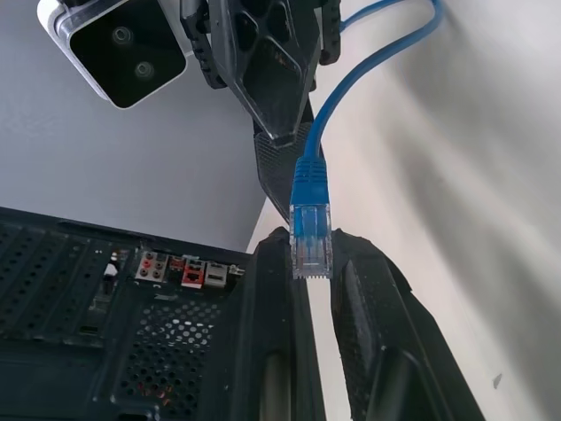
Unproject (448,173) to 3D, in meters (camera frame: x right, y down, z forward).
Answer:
(0.092, -0.020, 0.188)

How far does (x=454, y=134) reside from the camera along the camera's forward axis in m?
0.190

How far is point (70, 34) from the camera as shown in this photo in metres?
0.135

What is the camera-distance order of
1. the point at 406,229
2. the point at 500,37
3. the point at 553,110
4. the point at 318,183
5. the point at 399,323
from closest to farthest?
1. the point at 399,323
2. the point at 318,183
3. the point at 553,110
4. the point at 500,37
5. the point at 406,229

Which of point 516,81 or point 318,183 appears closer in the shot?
point 318,183

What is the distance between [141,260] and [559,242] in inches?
12.26

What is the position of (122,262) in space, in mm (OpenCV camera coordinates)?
(-146, 48, 319)

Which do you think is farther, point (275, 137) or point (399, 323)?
point (275, 137)

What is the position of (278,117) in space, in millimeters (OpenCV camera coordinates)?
(0, -25, 93)

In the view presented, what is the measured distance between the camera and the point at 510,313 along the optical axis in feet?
0.450

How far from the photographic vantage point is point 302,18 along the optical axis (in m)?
0.093

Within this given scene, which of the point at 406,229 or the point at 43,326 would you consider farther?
the point at 43,326

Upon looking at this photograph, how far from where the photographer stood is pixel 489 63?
175 mm

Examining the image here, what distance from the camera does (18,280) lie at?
0.917 ft

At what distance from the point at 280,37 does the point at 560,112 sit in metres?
0.119

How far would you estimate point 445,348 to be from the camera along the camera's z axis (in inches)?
2.44

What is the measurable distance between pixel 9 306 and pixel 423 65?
35.4 cm

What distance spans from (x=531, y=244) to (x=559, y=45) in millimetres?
84

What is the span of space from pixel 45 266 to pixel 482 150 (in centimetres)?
33.3

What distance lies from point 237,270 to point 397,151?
19.7cm

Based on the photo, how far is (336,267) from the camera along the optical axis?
83 millimetres

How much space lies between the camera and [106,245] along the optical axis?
32.4 cm

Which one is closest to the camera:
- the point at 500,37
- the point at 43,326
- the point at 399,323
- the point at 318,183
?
the point at 399,323
